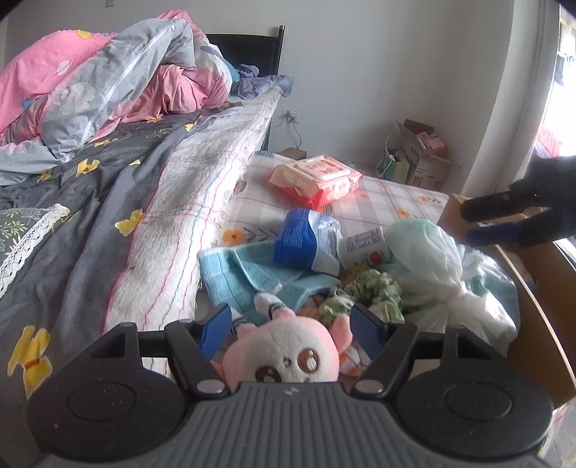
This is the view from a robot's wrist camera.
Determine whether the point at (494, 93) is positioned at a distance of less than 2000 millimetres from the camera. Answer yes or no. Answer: Yes
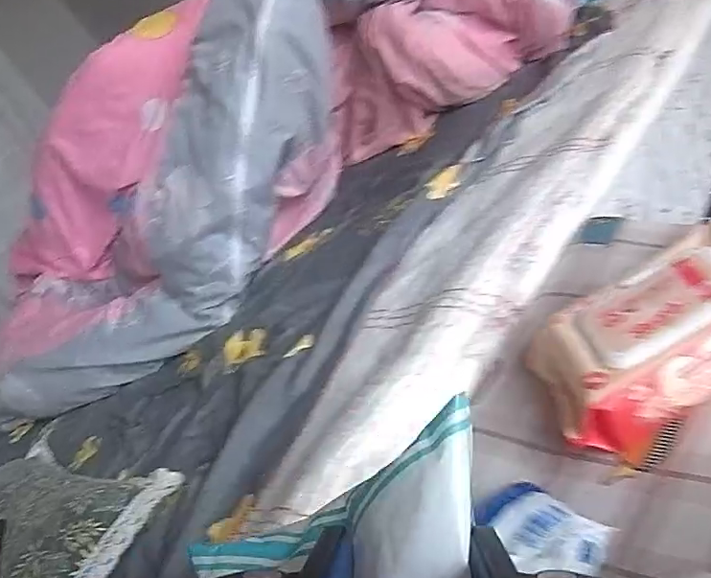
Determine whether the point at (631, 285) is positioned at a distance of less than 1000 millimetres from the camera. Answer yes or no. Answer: Yes
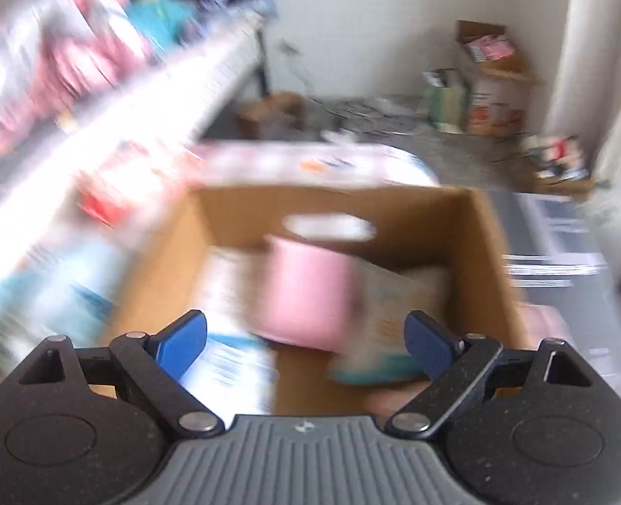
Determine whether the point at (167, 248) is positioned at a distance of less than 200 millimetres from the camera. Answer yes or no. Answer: No
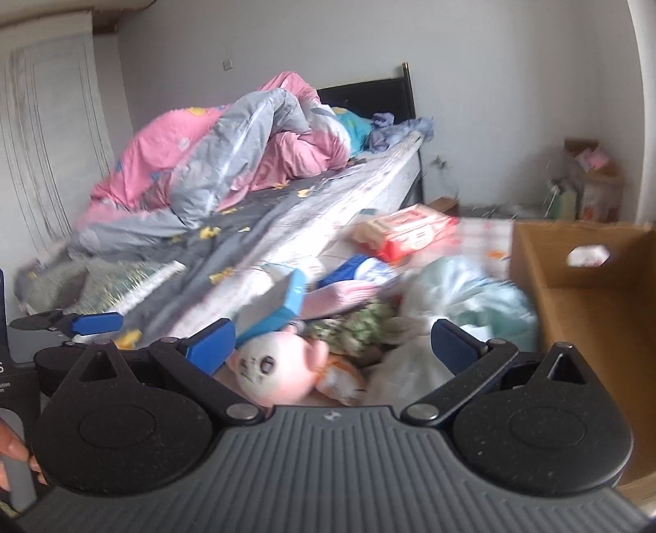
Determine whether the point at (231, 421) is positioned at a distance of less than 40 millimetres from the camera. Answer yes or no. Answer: No
